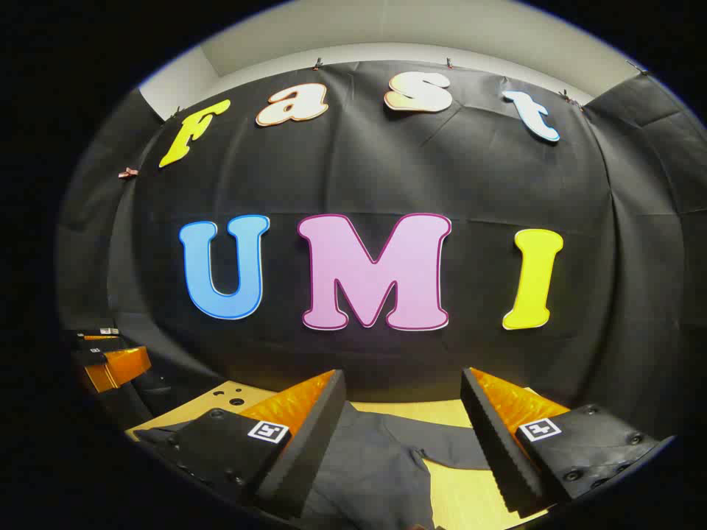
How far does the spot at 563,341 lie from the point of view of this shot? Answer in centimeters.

About 50.6 centimeters.

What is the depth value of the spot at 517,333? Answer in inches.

Approximately 20.9 inches.

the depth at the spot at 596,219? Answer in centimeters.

Approximately 47.5 centimeters.

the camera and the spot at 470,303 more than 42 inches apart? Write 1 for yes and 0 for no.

0

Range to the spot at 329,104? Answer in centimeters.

About 56.4 centimeters from the camera.

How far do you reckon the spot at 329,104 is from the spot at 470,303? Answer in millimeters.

777 millimeters or so.

